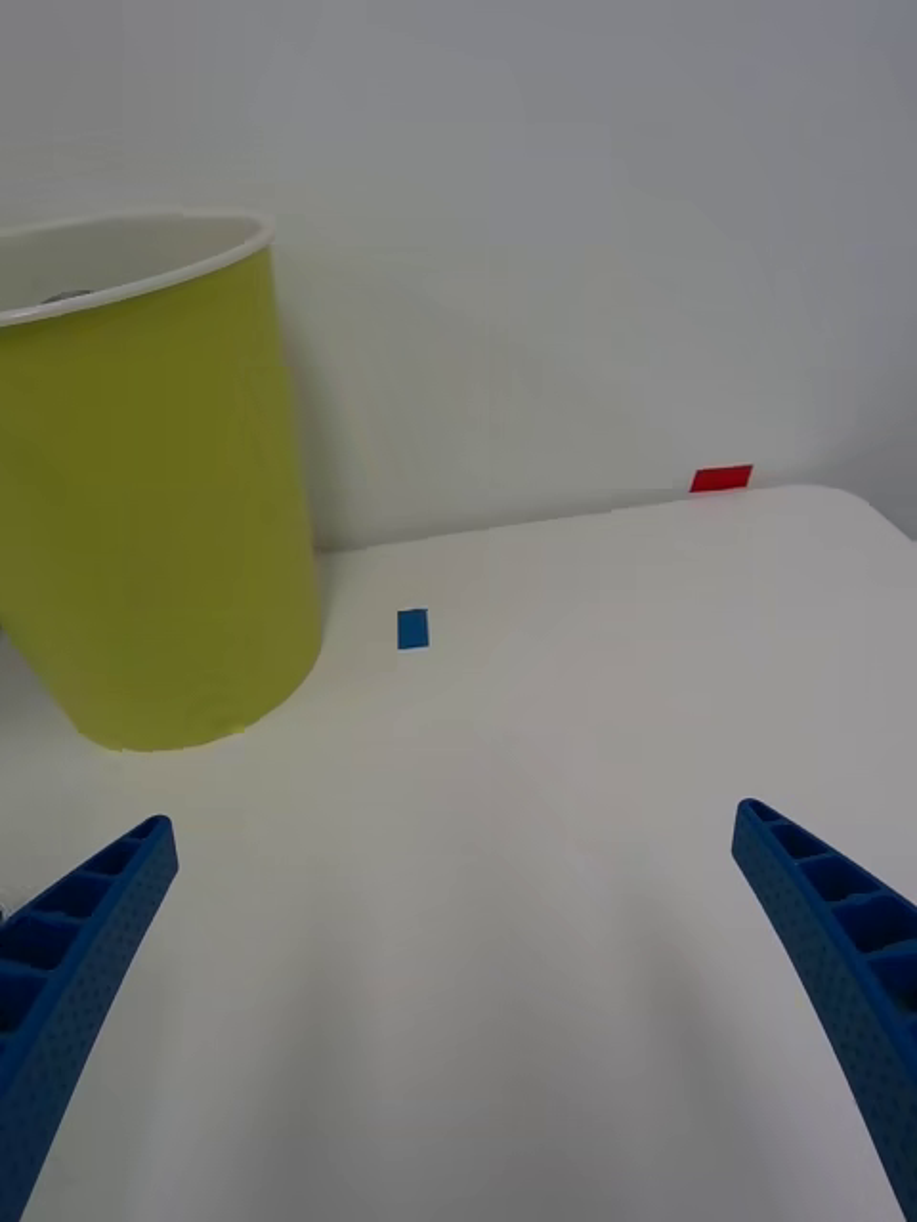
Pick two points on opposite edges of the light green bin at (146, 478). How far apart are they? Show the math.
Real span ~ 28.2 cm
Opposite edges: (122, 218), (173, 748)
Apparent span = sqrt((173 - 122)**2 + (748 - 218)**2) = 532 px
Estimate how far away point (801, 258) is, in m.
0.452
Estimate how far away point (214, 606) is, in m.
0.356
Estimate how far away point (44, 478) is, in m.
0.284
